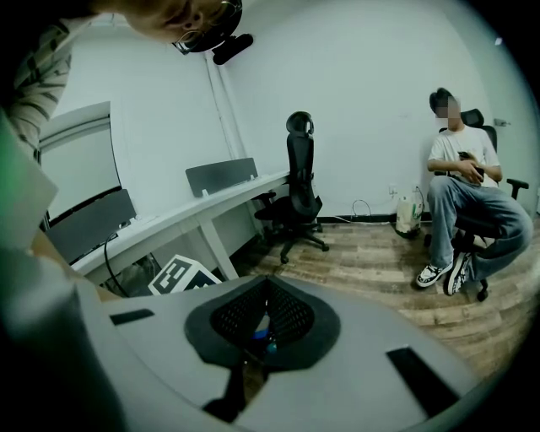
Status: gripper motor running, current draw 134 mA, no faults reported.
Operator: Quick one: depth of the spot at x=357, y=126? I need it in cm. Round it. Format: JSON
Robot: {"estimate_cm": 93}
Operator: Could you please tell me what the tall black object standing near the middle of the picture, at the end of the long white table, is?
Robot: It is a black office chair with a headrest.
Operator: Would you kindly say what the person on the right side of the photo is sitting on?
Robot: A black office chair.
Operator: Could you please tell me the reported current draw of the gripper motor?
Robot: 134 mA.
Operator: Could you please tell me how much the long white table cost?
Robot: I can't tell its price from the photo.
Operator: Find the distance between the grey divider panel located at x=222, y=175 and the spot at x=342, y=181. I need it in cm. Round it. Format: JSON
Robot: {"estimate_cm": 122}
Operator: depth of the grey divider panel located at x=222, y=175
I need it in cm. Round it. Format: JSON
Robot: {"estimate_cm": 111}
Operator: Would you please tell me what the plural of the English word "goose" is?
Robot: The plural of "goose" is "geese".
